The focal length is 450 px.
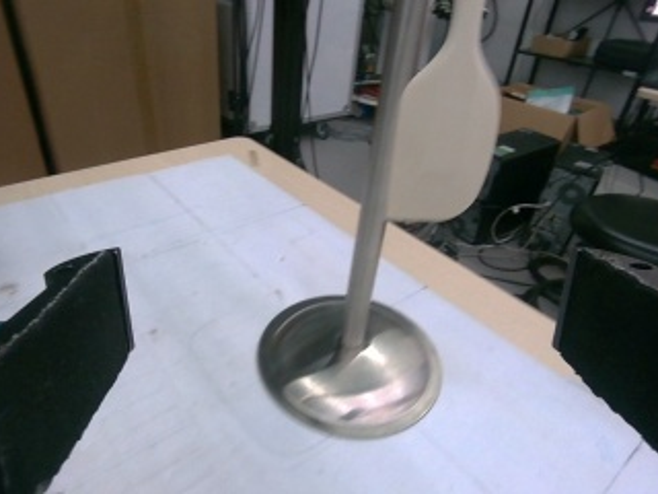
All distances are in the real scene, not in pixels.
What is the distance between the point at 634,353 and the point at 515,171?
165.5 cm

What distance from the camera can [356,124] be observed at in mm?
2962

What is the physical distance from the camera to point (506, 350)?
0.391 meters

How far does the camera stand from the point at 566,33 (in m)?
2.690

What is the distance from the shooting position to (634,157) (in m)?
2.406

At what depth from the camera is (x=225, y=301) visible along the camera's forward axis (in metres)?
0.405

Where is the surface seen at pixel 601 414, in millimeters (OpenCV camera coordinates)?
(200, 124, 344)

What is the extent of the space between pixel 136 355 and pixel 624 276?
0.341 m

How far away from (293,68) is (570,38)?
2057mm

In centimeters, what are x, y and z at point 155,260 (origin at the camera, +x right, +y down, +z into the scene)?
(-18.0, 1.4, 44.8)

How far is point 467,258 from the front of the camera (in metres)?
1.652

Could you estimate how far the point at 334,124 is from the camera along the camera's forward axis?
9.576ft

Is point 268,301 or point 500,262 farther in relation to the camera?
point 500,262

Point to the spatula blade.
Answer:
(445, 124)

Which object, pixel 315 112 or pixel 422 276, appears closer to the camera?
pixel 422 276

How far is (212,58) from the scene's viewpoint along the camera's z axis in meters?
1.922

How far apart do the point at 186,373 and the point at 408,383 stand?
0.553 ft

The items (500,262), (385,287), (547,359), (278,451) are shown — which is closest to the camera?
(278,451)
